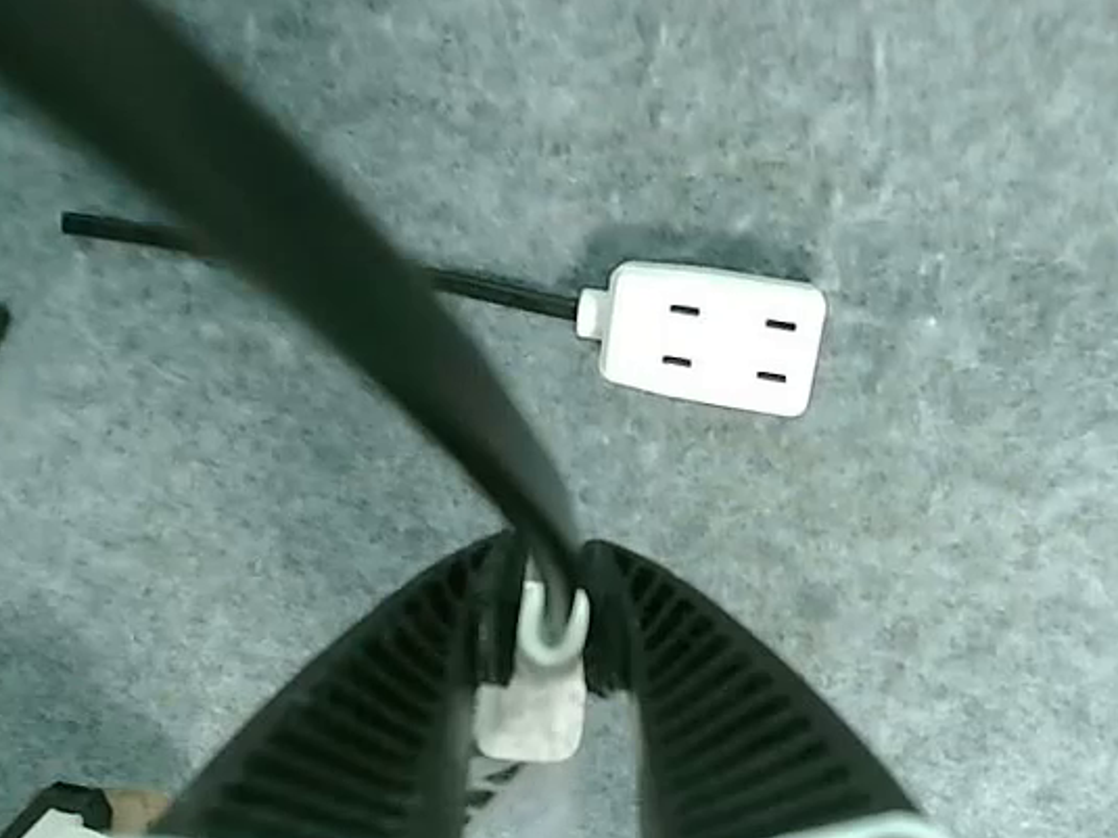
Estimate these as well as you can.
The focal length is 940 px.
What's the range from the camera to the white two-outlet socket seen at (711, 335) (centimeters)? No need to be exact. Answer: The white two-outlet socket seen at (711, 335) sits about 21 cm away.
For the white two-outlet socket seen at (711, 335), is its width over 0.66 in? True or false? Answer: True
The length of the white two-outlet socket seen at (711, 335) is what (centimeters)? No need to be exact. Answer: Probably 6 cm.
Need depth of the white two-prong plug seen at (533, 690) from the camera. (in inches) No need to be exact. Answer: The depth is 5 in.
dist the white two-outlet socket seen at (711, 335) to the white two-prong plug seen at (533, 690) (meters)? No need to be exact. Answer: Looks like 0.11 m.
